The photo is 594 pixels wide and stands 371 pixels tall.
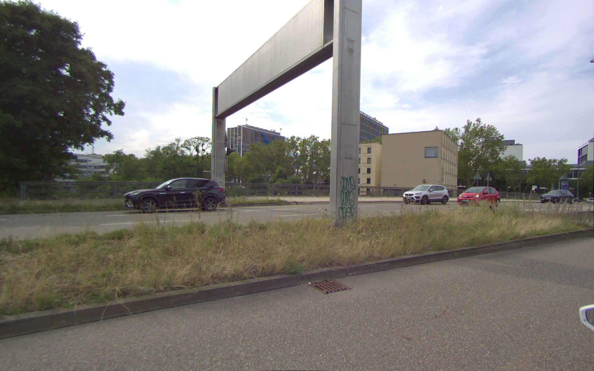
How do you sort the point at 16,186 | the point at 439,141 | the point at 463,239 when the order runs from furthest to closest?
the point at 439,141 > the point at 16,186 > the point at 463,239

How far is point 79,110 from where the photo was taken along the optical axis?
850 inches

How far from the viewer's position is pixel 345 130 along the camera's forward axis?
27.2 feet

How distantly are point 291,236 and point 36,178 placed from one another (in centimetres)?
2028

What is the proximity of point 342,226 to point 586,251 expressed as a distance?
21.2 feet

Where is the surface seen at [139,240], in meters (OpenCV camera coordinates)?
(-2.71, 0.85, 5.18)

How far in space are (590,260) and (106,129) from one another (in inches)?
1018

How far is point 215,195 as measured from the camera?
603 inches

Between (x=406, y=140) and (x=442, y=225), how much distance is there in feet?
208

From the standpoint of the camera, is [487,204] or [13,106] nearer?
[487,204]

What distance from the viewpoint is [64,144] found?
2244 cm

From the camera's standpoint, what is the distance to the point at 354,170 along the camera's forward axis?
851cm

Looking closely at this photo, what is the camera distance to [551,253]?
7473mm

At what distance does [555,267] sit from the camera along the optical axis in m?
6.04

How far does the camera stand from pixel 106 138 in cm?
2249

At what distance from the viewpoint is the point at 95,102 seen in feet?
68.4

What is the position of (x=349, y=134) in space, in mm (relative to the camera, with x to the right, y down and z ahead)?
(1383, -1399, 8366)

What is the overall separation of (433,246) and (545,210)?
765 centimetres

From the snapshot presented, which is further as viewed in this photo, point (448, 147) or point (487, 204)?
point (448, 147)

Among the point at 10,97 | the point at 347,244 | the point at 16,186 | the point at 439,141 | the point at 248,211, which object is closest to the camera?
the point at 347,244

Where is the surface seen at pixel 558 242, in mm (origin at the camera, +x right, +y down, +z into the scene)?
(7606, 1556, 8945)

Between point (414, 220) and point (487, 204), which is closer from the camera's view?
point (414, 220)

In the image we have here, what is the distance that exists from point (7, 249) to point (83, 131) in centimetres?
1800
